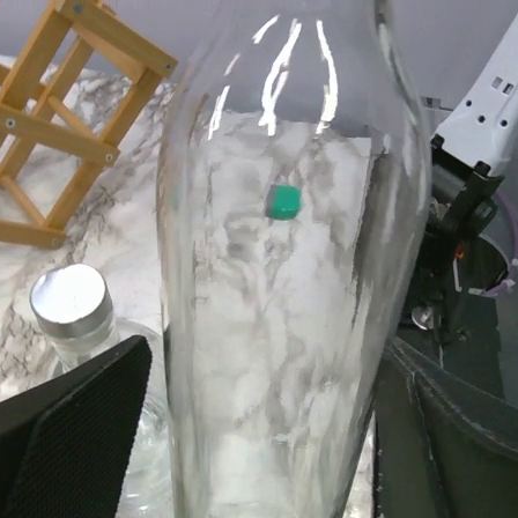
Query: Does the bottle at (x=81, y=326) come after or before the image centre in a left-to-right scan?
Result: before
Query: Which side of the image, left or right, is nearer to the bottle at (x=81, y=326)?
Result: left
